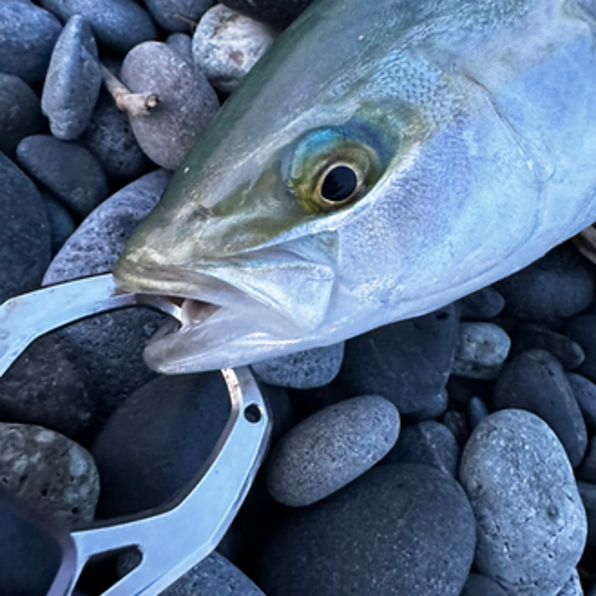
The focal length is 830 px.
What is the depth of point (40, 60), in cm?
31.0
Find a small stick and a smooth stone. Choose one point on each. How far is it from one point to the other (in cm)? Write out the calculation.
Small stick: at (127, 96), depth: about 29.5 cm
Smooth stone: at (522, 506), depth: about 27.9 cm
Offset across the image: about 19.6 cm
Depth offset = 29.5 - 27.9 = 1.6 cm
Total distance = sqrt(offset across the image^2 + depth offset^2) = sqrt(19.6^2 + 1.6^2) = 19.7 cm
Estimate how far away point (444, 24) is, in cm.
21.8
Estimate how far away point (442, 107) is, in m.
0.209
